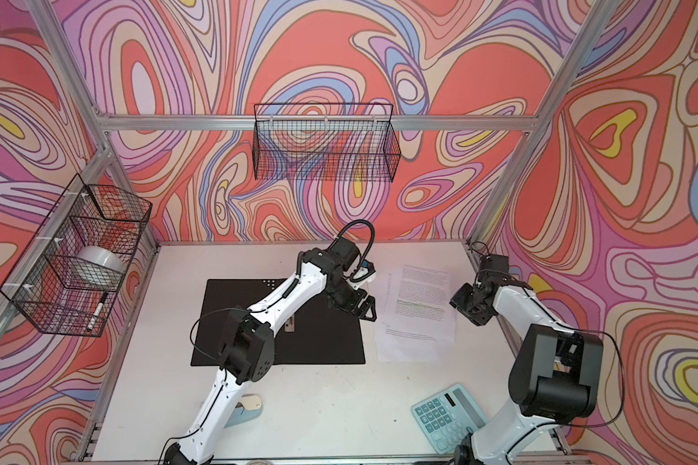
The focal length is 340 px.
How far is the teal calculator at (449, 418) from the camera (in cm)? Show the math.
Endpoints: (425, 432), (473, 403)
Actual size ≈ 13.9 cm
Size in the image = √((473 − 425)² + (432 − 403)²) = 56 px
Distance = focal length × actual size ÷ size in the image = 340 × 13.9 ÷ 56 = 84.4 cm
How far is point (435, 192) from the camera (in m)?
1.139
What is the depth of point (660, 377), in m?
0.620
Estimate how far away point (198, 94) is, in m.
0.889
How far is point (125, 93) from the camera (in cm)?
87.3
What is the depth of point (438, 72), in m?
0.861
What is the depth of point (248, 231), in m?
1.239
